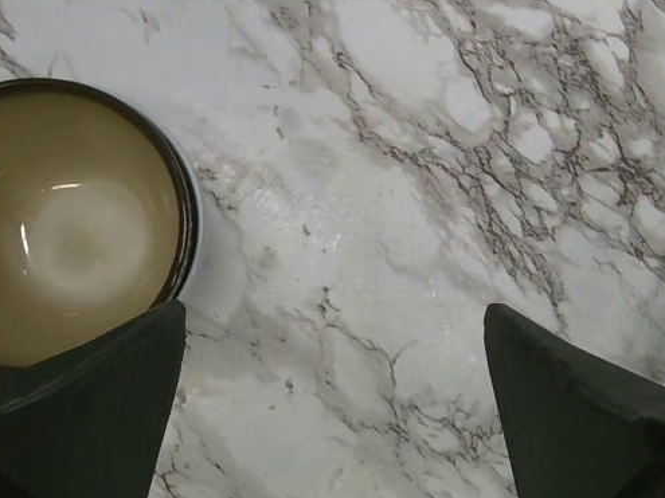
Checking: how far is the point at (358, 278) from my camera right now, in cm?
~28.5 cm
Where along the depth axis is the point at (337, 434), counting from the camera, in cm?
~28.0 cm
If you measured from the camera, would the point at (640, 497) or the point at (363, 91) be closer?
The point at (640, 497)
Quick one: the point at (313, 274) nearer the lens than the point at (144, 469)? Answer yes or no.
No
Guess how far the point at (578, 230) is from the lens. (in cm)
~29.7 cm
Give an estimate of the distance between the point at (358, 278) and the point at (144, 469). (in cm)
~17.6 cm
